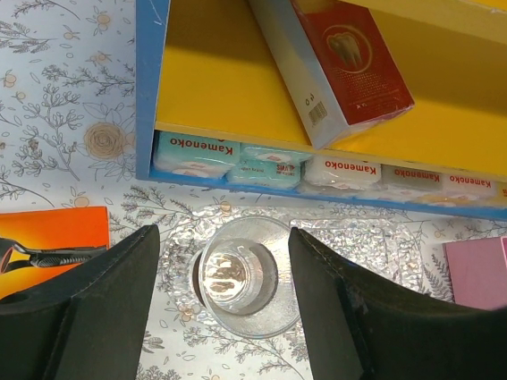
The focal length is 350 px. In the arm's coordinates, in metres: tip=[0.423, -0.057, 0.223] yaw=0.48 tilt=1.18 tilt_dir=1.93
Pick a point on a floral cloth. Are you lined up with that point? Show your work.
Floral cloth: pixel (42, 44)
Going straight down, the gripper lands at: (170, 268)
Gap right in the image ≈ -0.142 m
Gap up in the image ≈ 0.219 m
Image right, in the arm's axes = (cos(yaw), sin(yaw)) = (cos(0.48), sin(0.48)) = (0.887, 0.462)
Image up, in the arm's axes = (-sin(yaw), cos(yaw)) = (-0.462, 0.887)
Move = gap right × image right + gap up × image up = -0.142 × (0.887, 0.462) + 0.219 × (-0.462, 0.887) = (-0.227, 0.129) m
New position = tip + move = (0.423, -0.057) + (-0.227, 0.129) = (0.196, 0.072) m
Length of the move = √((-0.227)² + 0.129²) = 0.261 m
Lined up (within 0.02 m)? 0.261 ≥ 0.02, so no
